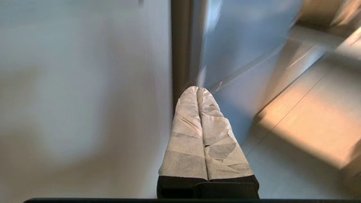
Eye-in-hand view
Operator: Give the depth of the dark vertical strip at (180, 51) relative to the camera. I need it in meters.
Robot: It's about 0.493 m away.
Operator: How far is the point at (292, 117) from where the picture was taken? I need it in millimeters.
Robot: Roughly 1551 mm from the viewpoint.
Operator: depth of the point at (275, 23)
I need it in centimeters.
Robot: Maybe 65.5 cm.
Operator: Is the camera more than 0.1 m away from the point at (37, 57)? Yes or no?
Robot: Yes
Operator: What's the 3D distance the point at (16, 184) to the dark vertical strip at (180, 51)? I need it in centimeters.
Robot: The distance is about 45.7 cm.
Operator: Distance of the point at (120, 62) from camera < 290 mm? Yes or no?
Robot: No
